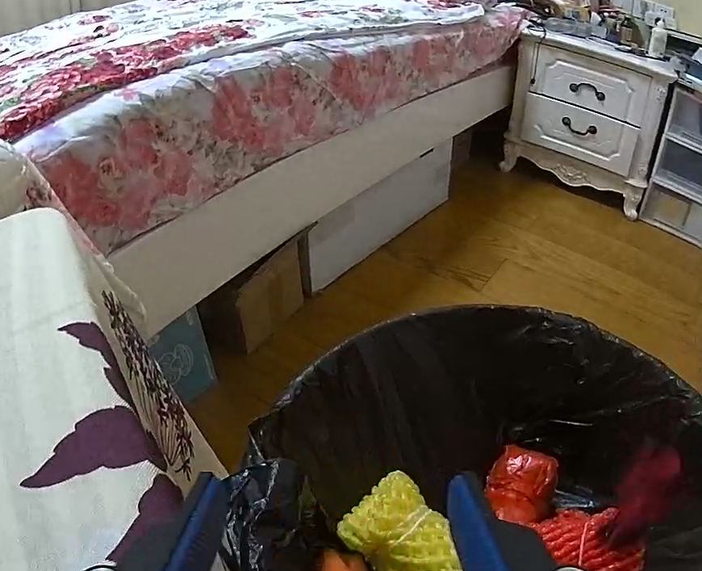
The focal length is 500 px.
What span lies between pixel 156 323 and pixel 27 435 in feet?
2.047

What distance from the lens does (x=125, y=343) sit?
11.22 inches

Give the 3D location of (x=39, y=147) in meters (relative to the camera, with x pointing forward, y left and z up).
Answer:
(0.484, 0.356, 0.174)

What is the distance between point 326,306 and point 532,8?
135.1 cm

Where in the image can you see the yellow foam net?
(402,550)

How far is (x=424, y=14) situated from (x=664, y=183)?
3.228 feet

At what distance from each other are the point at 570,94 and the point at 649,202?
46.1 cm

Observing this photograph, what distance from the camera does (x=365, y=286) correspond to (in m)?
1.226

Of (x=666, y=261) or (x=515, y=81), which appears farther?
(x=515, y=81)

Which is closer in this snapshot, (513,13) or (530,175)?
(513,13)

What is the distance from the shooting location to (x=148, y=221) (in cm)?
65.7

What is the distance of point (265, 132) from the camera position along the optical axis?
77.9cm

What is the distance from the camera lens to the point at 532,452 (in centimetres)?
29.5

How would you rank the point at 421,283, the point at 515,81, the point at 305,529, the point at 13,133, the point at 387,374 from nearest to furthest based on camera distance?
1. the point at 305,529
2. the point at 387,374
3. the point at 13,133
4. the point at 421,283
5. the point at 515,81

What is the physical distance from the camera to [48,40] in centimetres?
121.3

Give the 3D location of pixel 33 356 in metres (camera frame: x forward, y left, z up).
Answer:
(0.179, 0.134, -0.026)

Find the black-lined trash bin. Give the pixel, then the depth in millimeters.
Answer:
[466,356], 306 millimeters

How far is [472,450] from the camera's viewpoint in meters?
0.314

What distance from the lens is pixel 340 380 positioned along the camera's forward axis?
0.884ft
